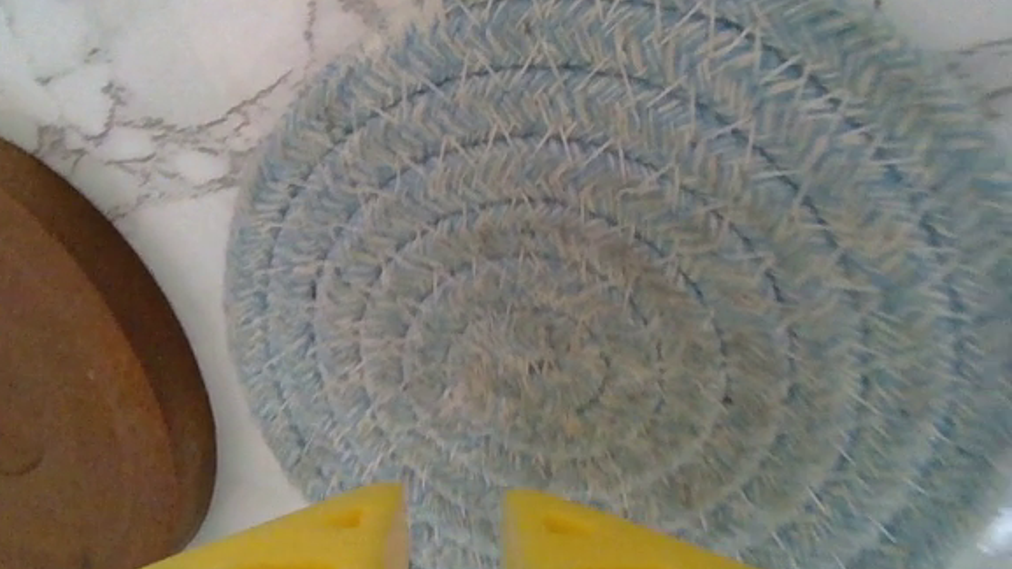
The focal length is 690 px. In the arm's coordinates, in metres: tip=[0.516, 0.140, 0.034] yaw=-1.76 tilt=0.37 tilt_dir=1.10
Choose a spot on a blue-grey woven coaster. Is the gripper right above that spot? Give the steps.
Blue-grey woven coaster: pixel (628, 299)
Spot straight below the gripper: (485, 463)
Error right in the image ≈ 0.019 m
Error up in the image ≈ 0.030 m
Image right, in the arm's axes = (cos(yaw), sin(yaw)) = (cos(-1.76), sin(-1.76)) = (-0.188, -0.982)
Image up, in the arm's axes = (-sin(yaw), cos(yaw)) = (0.982, -0.188)
Move = error right × image right + error up × image up = 0.019 × (-0.188, -0.982) + 0.030 × (0.982, -0.188) = (0.026, -0.024) m
Goal = tip + move = (0.516, 0.140) + (0.026, -0.024) = (0.542, 0.116) m
Distance to move = √(0.026² + (-0.024)²) = 0.035 m
Lined up (within 0.02 m)? 0.035 ≥ 0.02, so no
